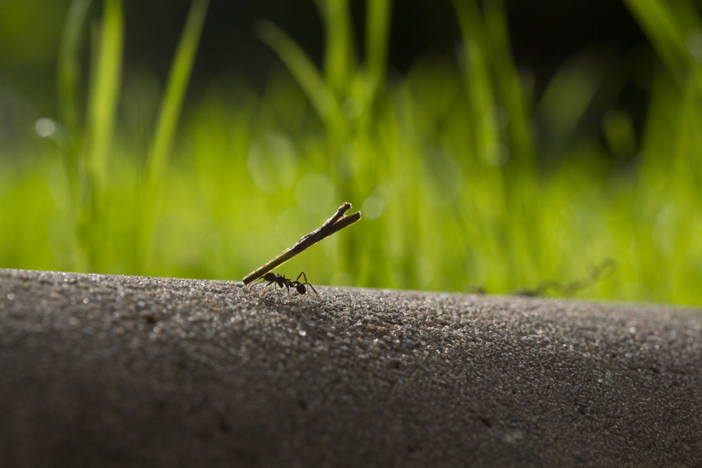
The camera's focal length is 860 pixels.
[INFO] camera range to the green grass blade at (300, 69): 185 mm
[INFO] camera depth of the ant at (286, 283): 108 mm
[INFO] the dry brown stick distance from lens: 100 mm
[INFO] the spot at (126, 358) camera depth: 80 mm
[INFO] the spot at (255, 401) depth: 80 mm
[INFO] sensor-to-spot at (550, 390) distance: 94 mm
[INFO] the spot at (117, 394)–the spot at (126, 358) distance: 4 mm
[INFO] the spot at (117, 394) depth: 77 mm
